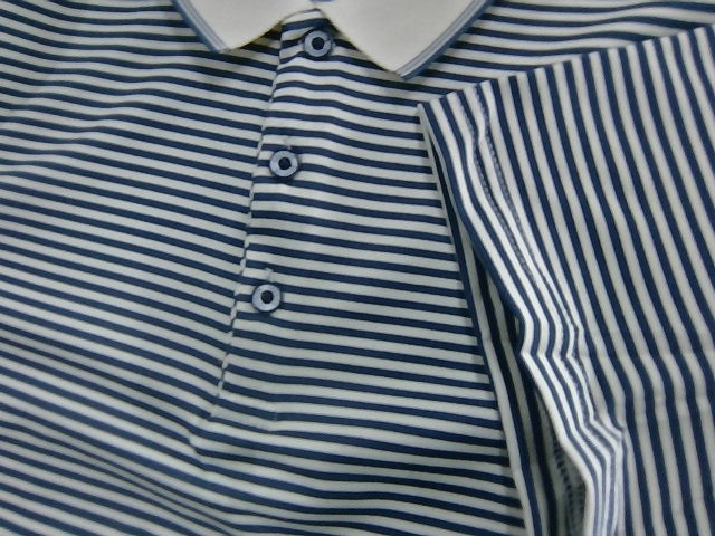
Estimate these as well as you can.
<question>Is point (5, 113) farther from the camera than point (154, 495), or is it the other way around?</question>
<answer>Point (5, 113).</answer>
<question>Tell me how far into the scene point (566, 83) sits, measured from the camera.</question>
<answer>Roughly 7.2 inches.</answer>
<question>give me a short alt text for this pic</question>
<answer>Close-up of a striped polo shirt with a sleeve folded over</answer>
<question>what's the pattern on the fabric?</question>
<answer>narrow navy and white stripes</answer>
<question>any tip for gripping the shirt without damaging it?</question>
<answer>pinch a fabric fold gently, don't pull on the buttons</answer>
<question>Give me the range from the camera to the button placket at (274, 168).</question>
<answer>Roughly 7.5 inches.</answer>
